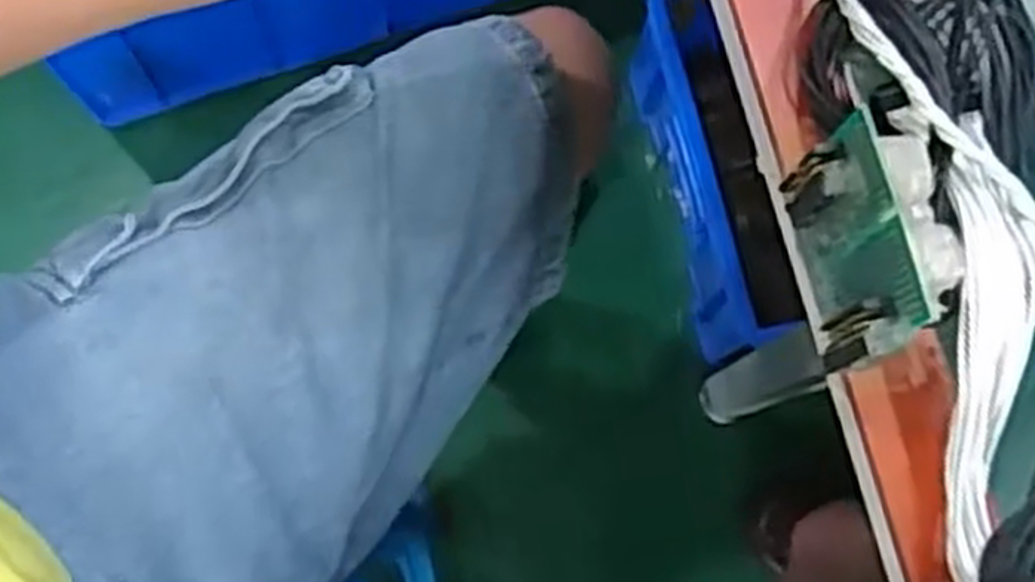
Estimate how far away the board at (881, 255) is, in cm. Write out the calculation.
Opposite edges: (836, 130), (903, 343)
Physical size ≈ 6.7 cm
Size in pixels = √((903 - 836)² + (343 - 130)²) = 223 px
Focal length ≈ 1110 px
Distance = focal length × physical size / size in pixels = 1110 × 6.7 / 223 = 33.3 cm
